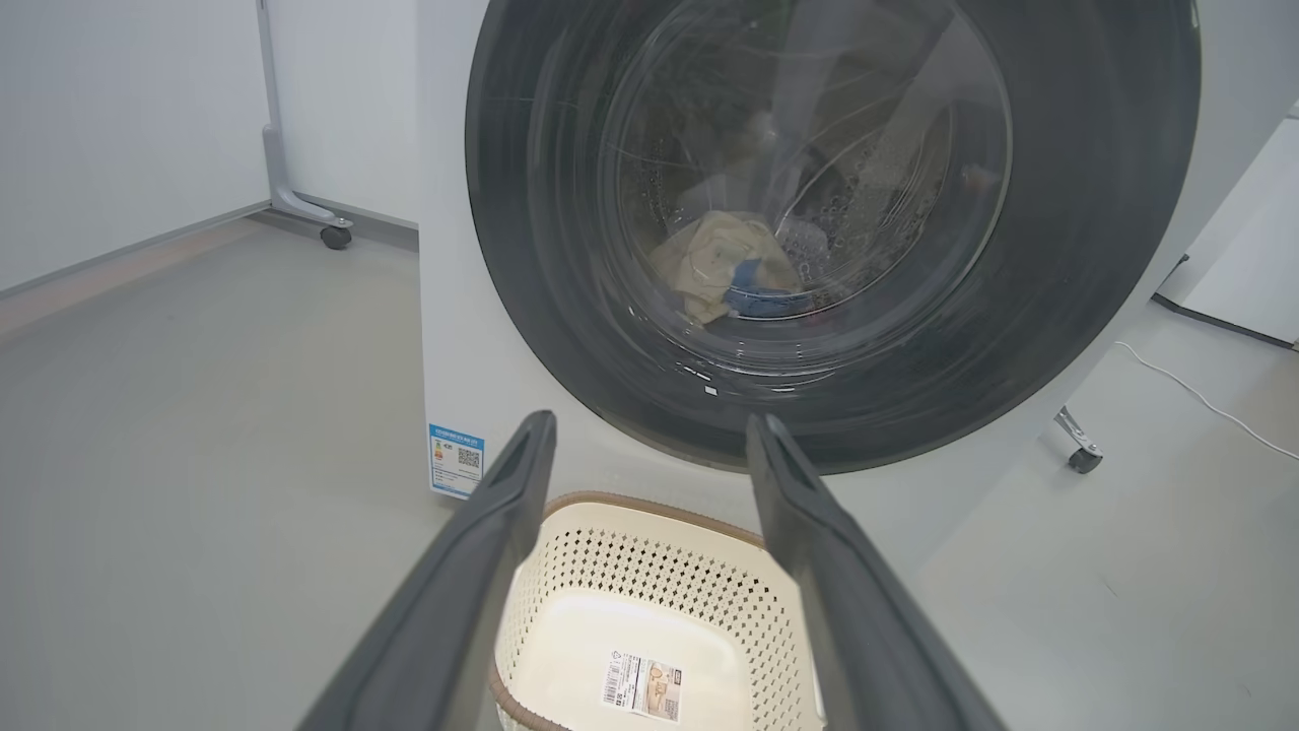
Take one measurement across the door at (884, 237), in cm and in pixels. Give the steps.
Actual size: about 46.1 cm
Edge pixels: (479, 237), (1161, 237)
Apparent size = 1161 - 479 = 682 px
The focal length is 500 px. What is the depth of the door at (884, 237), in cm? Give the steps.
Depth = focal length * actual size / apparent size = 500 * 46.1 / 682 = 33.8 cm
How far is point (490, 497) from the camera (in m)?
0.081
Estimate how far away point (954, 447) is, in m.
0.450
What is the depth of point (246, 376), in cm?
73.3
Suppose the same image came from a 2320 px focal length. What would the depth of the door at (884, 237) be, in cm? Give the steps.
Depth = focal length * actual size / apparent size = 2320 * 46.1 / 682 = 156.8 cm
